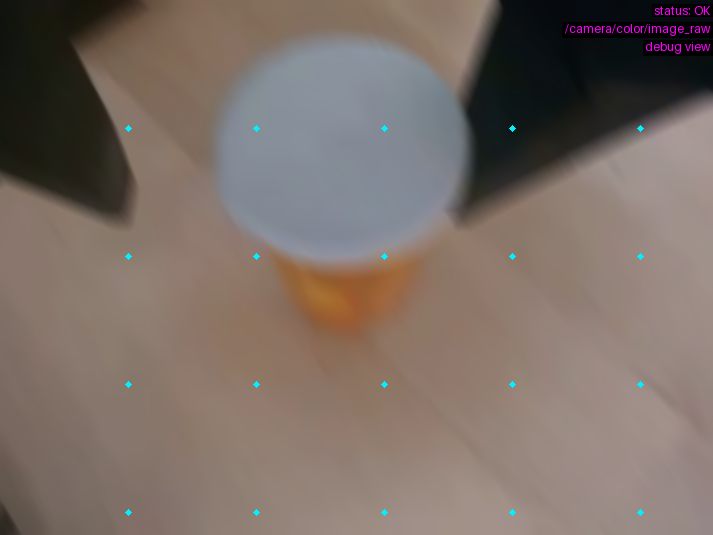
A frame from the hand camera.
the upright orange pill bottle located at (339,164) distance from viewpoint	3.2 in
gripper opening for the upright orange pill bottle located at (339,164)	1.7 in
